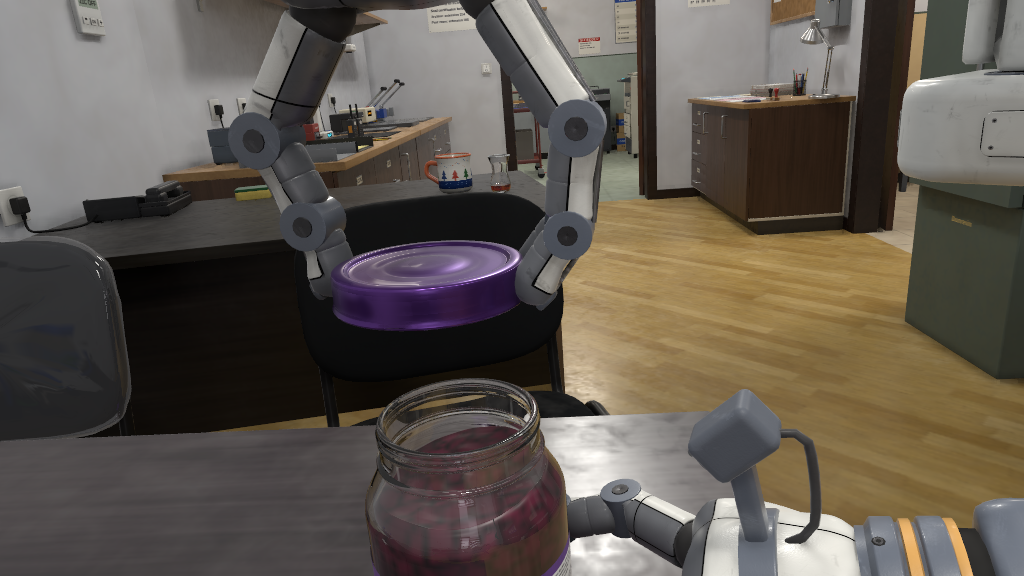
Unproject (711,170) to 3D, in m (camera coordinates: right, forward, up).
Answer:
(1.457, 4.766, 0.858)

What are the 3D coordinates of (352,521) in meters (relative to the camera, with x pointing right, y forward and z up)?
(-0.102, 0.416, -0.149)

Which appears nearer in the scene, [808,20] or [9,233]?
[9,233]

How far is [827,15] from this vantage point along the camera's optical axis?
3.926m

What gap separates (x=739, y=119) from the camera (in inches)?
159.39

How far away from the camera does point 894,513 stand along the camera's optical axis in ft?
4.946

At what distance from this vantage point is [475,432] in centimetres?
30.0

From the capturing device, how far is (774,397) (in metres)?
2.076

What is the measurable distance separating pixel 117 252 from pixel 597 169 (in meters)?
1.350

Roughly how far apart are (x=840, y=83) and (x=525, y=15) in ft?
14.651

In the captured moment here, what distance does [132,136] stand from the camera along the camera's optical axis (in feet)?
6.914

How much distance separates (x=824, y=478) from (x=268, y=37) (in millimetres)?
3134

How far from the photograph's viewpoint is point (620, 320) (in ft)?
9.297

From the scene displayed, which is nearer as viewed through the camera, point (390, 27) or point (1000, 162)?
point (1000, 162)

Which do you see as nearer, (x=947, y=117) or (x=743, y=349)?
(x=947, y=117)

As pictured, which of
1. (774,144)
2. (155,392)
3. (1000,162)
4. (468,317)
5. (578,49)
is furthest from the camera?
(578,49)

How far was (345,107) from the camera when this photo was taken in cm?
457.9

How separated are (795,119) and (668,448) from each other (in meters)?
3.905

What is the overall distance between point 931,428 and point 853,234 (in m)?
2.377

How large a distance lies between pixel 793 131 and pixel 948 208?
1.761 m

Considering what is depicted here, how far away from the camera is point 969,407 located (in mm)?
1930

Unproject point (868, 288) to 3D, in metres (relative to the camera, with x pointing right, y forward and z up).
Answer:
(1.633, 2.990, -0.002)

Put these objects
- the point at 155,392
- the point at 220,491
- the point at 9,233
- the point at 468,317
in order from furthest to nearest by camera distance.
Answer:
1. the point at 9,233
2. the point at 155,392
3. the point at 220,491
4. the point at 468,317
